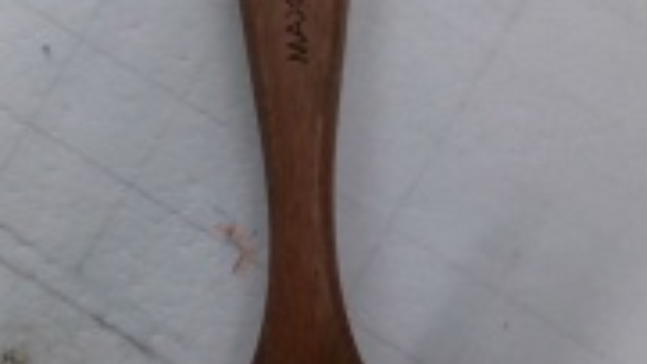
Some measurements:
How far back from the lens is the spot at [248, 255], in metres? 0.148 metres.
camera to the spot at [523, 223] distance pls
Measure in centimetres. 15.1 centimetres.
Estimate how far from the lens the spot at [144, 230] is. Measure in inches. 5.8 inches.
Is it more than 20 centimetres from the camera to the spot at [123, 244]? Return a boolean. False
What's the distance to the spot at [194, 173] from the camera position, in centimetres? 15.0 centimetres.
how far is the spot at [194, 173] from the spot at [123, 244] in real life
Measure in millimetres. 20 millimetres.
